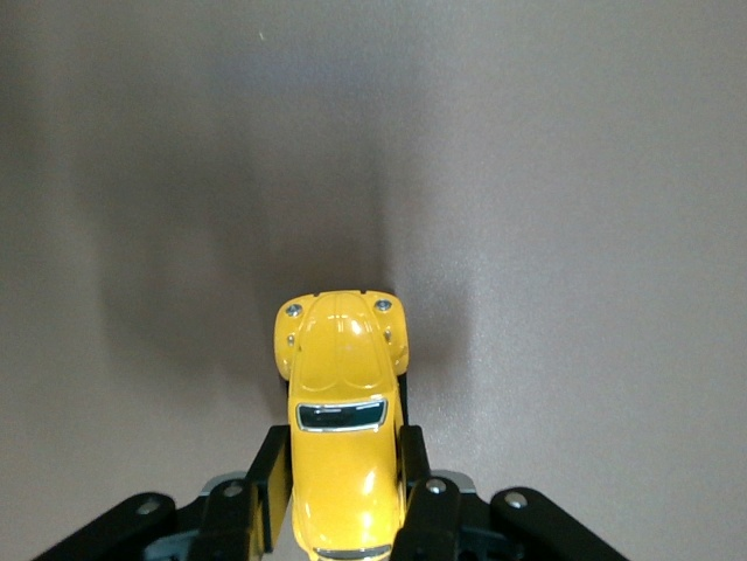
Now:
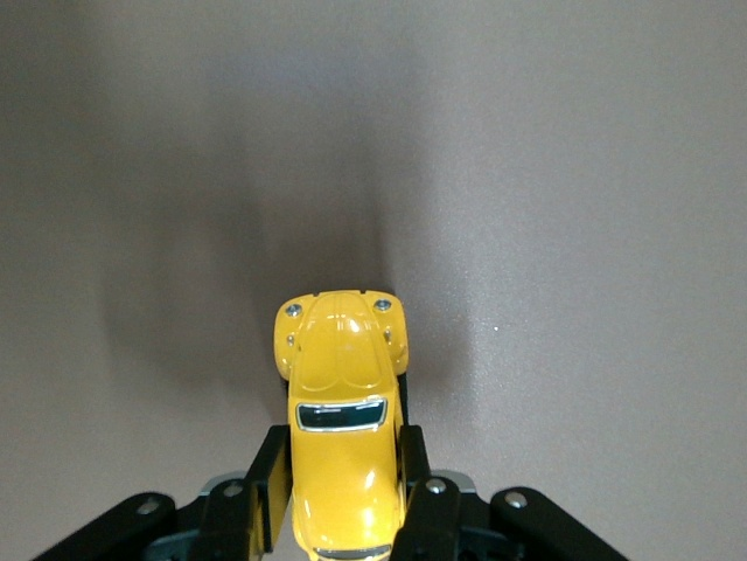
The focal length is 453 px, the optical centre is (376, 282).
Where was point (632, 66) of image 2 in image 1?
[635, 408]
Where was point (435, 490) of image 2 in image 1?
on the gripper
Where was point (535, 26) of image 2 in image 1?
[551, 373]
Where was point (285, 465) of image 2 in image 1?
on the gripper
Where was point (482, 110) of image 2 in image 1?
[501, 443]
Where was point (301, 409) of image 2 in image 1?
moved
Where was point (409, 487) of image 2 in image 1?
on the gripper
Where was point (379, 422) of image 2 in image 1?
moved
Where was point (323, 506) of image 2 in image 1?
moved
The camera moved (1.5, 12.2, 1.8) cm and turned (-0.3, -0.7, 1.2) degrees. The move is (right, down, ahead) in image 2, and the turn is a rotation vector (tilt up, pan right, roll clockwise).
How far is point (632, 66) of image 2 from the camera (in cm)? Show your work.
Match in image 1: (635, 408)
Lens distortion: small
With the camera's turn undone = (635, 408) rotated by (0.3, 0.7, -1.2) degrees = (645, 401)
Disparity in y = 401 - 66 = 335 px
Pixels from centre = 401 - 282 = 119 px
Depth = (focal length · move down - pixels from centre · move ahead) / disparity = (453 · 12.2 - 119 · 1.8) / 335 = (5526.6 - 214.2) / 335 = 5312.4 / 335 = 15.9 cm
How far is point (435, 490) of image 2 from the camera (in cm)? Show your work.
Match in image 1: it moves with the camera, so can't triangulate
Estimated depth ≈ 11.4 cm
